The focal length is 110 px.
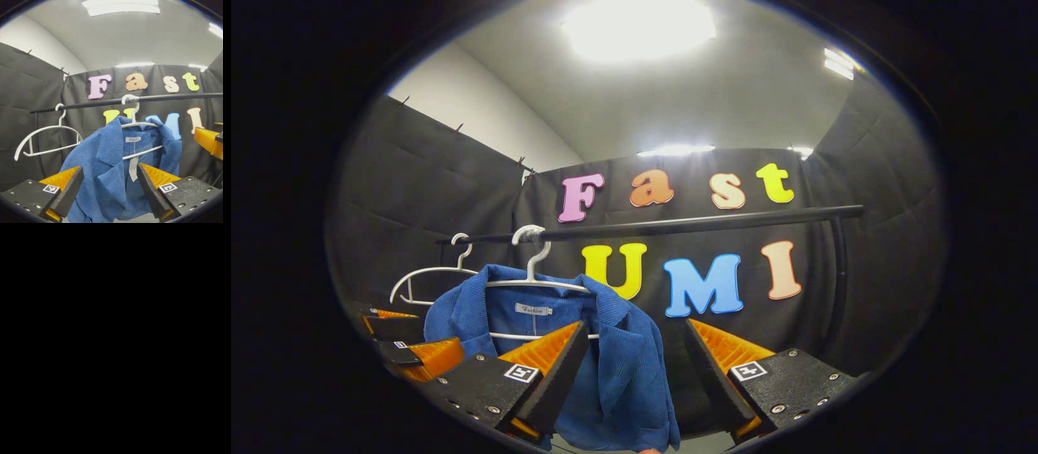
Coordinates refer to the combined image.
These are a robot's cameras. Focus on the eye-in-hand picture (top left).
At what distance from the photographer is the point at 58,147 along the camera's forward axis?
3.282 ft

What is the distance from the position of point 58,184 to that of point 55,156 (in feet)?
3.552

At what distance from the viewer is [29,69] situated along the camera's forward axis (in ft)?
2.650

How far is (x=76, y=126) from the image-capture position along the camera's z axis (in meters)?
1.050

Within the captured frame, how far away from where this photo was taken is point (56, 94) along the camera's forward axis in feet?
3.944

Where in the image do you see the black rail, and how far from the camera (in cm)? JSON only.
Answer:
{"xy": [135, 100], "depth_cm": 31.3}

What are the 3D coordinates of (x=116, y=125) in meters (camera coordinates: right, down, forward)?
(0.013, 0.039, 0.245)

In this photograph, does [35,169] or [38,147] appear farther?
[35,169]

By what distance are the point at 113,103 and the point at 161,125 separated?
0.180 metres

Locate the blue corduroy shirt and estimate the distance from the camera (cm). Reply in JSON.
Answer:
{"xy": [109, 170], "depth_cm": 20.2}

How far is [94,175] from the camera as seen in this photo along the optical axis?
202 millimetres

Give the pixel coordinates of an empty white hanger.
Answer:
(47, 137)

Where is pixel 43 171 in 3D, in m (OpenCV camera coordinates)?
(-0.384, 0.385, 0.388)

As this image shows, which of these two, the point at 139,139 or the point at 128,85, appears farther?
the point at 128,85

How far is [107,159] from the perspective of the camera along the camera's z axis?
0.209m

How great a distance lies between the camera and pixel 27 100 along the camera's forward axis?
30.51 inches

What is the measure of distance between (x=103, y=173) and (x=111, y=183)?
0.036m

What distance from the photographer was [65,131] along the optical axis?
1.052m

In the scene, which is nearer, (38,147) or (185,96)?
(185,96)

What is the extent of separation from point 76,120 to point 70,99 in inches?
13.23
